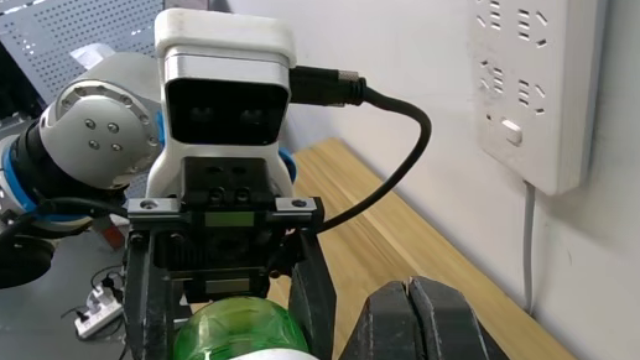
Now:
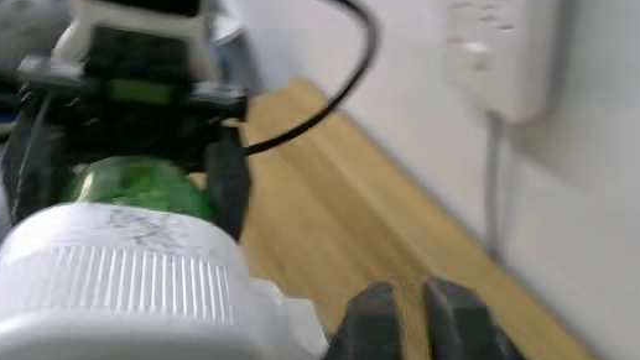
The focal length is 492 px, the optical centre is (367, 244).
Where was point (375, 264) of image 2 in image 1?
hidden
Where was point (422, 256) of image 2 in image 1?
hidden
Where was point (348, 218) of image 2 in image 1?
[385, 277]
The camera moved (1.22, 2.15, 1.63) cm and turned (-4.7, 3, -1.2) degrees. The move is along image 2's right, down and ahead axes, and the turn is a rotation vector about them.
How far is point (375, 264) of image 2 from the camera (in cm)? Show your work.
Match in image 1: hidden, so can't triangulate
Depth ≈ 51.9 cm
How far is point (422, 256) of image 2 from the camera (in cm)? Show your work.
Match in image 1: hidden, so can't triangulate
Depth ≈ 51.4 cm
